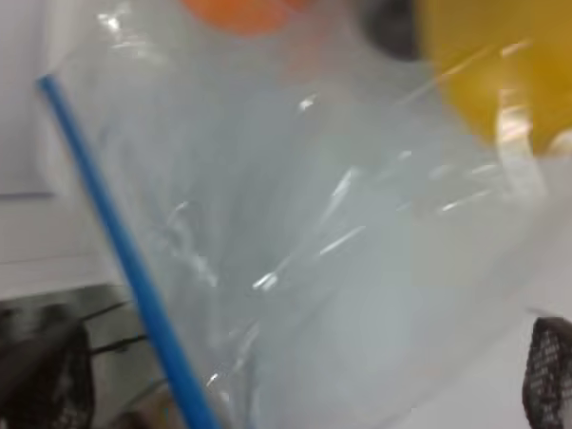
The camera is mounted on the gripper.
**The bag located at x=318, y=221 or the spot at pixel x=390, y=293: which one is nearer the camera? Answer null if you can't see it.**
the spot at pixel x=390, y=293

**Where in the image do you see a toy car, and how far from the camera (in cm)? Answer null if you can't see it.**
null

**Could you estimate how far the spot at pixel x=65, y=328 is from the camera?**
11.0 cm

